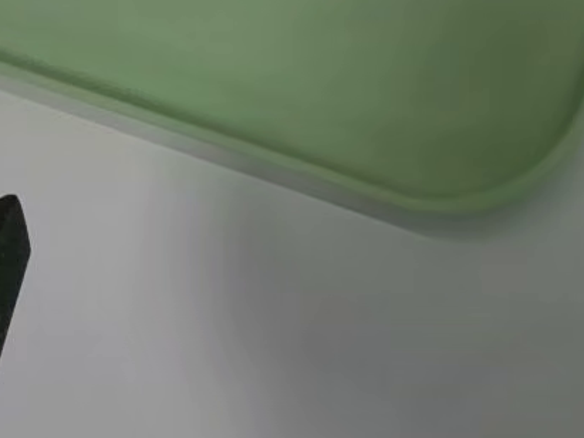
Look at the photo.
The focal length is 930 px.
Looking at this photo, what's the depth of the spot at (462, 280)? Use millimeters. A rough figure will do.
214 mm
Estimate the true distance between the spot at (152, 242) and the spot at (382, 162). Use millimeters. A rough figure will do.
65 mm
Would you say the spot at (152, 242) sits under 100 mm away from the camera?
No
Let me know the depth of the spot at (88, 415). Use millimeters. A rough figure will do.
242 mm
distance from camera to the spot at (382, 162)? Use millimeters. A rough figure will do.
224 mm
